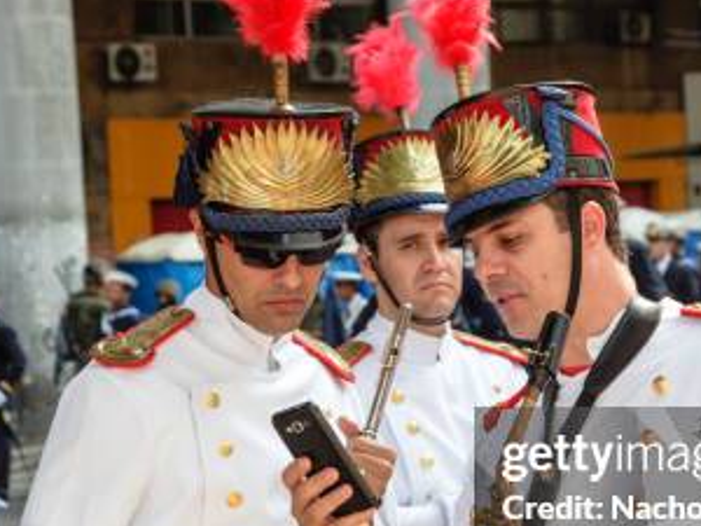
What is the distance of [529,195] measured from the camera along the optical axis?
11.6 ft

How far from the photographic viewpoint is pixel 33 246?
957 inches

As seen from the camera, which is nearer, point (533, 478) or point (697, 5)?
point (533, 478)

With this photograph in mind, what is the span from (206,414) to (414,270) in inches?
63.5

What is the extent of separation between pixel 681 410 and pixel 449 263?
7.54 feet

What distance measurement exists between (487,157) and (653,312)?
392mm

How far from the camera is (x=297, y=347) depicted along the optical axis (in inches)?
174

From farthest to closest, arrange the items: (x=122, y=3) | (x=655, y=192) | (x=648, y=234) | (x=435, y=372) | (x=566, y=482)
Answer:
(x=655, y=192), (x=122, y=3), (x=648, y=234), (x=435, y=372), (x=566, y=482)

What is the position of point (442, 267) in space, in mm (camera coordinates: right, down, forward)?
(249, 13, 5635)

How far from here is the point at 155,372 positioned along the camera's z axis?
13.6 feet

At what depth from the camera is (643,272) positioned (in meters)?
15.3

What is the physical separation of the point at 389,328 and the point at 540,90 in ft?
6.80

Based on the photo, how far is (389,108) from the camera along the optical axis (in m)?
5.83

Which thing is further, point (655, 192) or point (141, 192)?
point (655, 192)

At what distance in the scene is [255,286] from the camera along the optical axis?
4.14 metres

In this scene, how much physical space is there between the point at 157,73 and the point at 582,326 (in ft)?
97.8

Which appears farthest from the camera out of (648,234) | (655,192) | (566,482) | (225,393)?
(655,192)

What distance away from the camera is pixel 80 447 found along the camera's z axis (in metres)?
4.03

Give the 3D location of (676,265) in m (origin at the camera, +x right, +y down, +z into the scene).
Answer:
(3.60, 0.03, 23.05)

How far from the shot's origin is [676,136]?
3978 centimetres

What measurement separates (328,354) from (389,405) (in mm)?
946

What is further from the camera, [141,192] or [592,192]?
[141,192]

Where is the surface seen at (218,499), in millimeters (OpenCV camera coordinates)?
(-257, 459, 4040)
